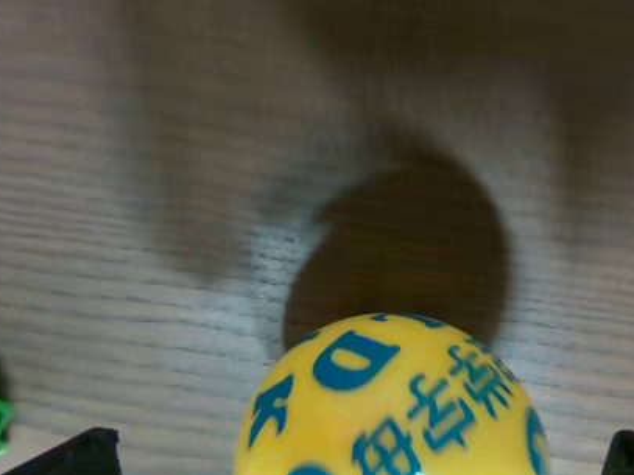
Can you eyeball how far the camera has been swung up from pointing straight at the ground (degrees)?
22

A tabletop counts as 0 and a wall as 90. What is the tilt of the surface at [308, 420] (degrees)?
59

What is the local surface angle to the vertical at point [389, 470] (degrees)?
48

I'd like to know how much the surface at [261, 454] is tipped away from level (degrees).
61

